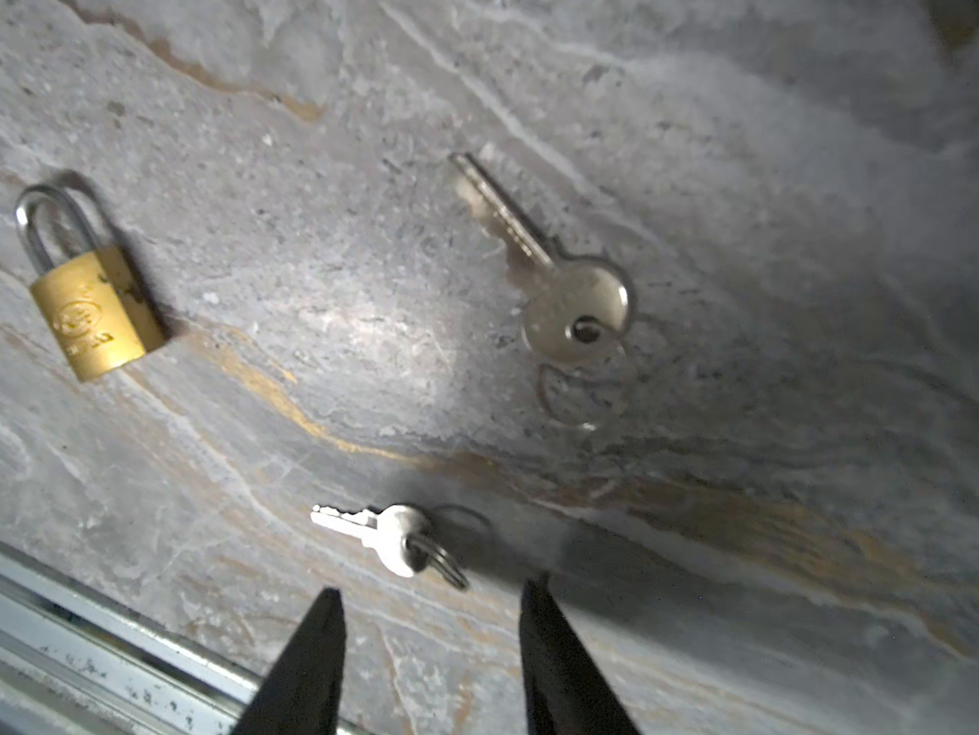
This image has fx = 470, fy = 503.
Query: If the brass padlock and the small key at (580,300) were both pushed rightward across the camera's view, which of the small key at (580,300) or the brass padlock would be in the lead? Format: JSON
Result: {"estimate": "the small key"}
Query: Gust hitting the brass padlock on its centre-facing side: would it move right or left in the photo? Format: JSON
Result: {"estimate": "left"}
